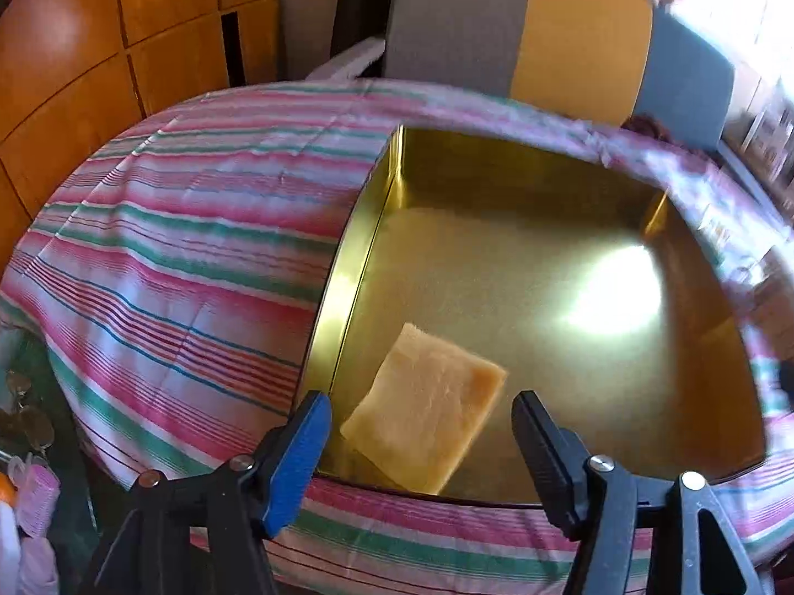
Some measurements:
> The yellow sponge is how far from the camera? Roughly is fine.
The scene depth at the yellow sponge is 15 centimetres.
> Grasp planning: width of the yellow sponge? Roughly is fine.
A grasp on the yellow sponge requires a jaw opening of about 5 centimetres.
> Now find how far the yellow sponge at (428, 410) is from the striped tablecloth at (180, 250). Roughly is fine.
Taking depth into account, the striped tablecloth and the yellow sponge are 25 centimetres apart.
